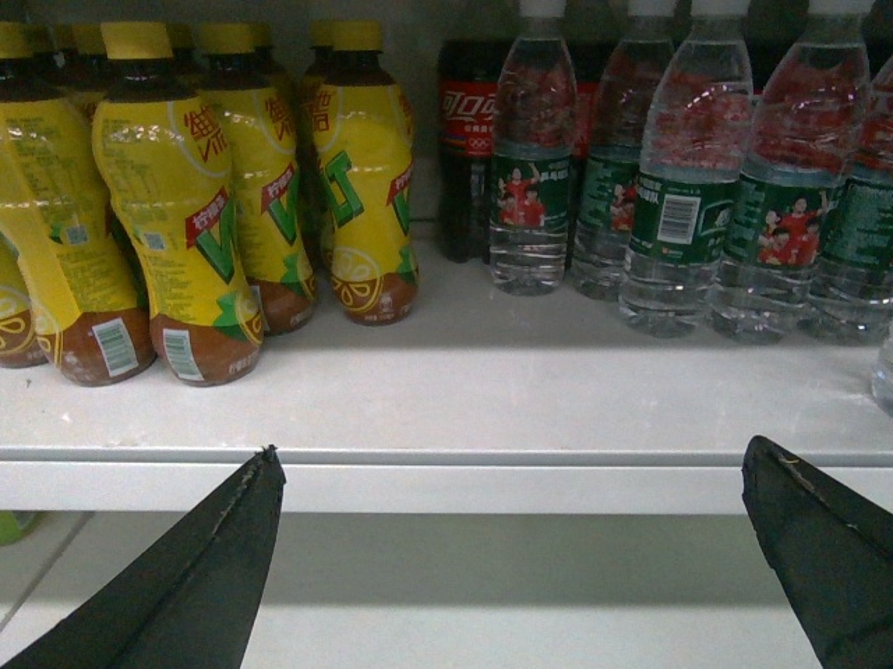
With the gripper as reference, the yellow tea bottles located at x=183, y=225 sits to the left.
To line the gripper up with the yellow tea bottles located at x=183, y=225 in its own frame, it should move 157 mm to the left and 27 mm down.
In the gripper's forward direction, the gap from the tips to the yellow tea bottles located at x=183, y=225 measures 224 mm.
